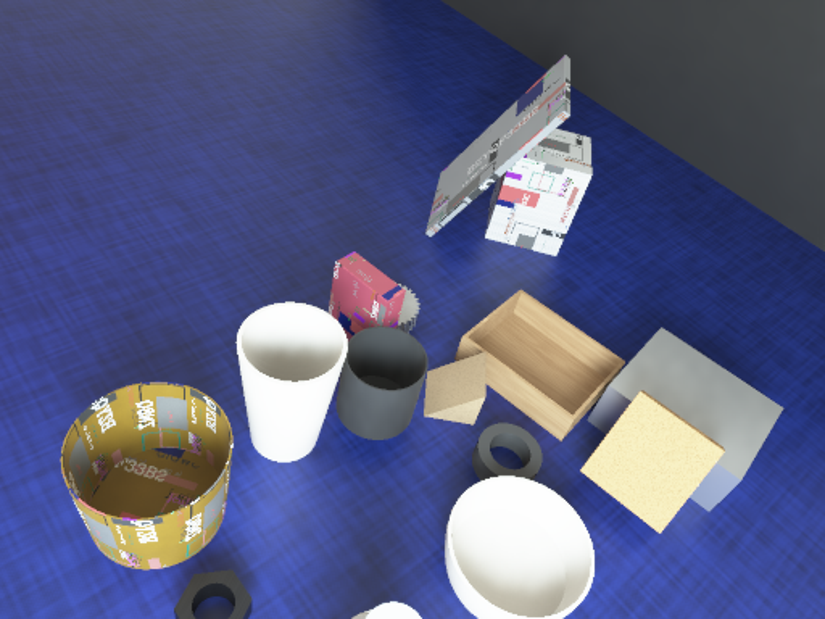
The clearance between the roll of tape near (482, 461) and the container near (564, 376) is 29 mm.
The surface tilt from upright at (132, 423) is 3°.
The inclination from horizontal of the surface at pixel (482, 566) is 0°.
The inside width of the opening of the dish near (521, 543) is 94 mm.
